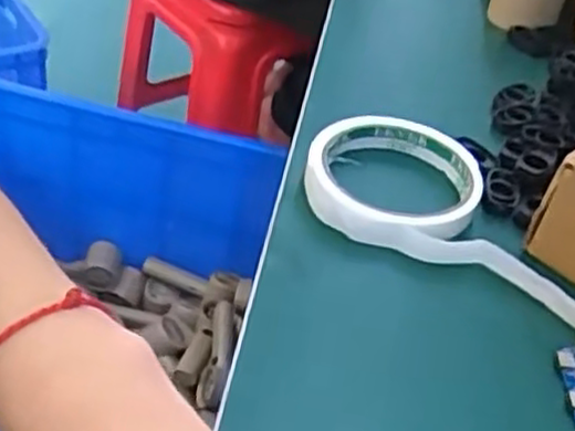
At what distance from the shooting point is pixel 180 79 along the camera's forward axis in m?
1.40

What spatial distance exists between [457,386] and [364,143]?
0.540 ft

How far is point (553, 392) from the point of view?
34.7 cm

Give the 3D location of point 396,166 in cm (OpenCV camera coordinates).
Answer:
(6.2, -2.8, 46.4)

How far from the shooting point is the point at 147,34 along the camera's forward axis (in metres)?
1.31

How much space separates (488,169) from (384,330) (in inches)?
5.16

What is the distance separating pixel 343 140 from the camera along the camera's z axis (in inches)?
17.74

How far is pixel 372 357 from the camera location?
36.2 centimetres

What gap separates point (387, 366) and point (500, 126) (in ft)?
0.67

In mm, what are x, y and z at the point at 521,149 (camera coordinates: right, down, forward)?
(133, -37, 467)

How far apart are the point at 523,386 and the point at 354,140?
0.567 feet

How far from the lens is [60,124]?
1.11 m

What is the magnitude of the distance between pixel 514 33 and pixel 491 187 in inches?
7.44

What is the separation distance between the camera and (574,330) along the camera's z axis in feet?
1.22

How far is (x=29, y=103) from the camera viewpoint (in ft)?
3.63

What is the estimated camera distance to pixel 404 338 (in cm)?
36.8

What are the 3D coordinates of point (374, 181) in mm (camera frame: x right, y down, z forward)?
(48, -18, 456)
